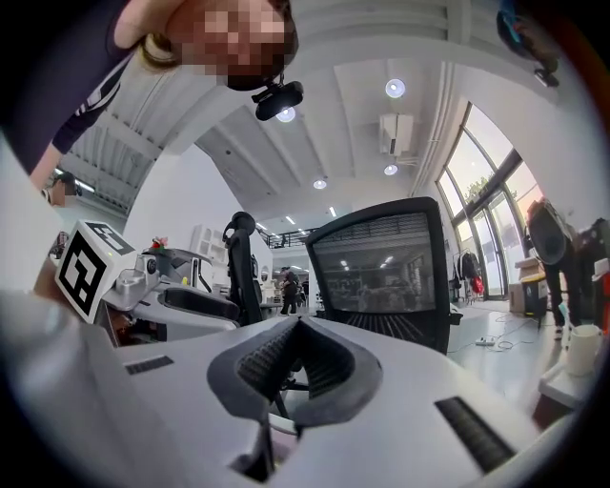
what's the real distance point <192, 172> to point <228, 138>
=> 2.67 metres.
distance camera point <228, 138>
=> 3.80 metres.
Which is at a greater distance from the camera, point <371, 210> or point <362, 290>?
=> Point <362, 290>.
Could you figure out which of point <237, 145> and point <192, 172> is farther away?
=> Point <237, 145>.
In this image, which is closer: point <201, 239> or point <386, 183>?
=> Point <201, 239>.
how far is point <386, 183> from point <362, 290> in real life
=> 6.34 metres.
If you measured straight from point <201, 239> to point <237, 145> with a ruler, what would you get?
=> 3.87 metres.
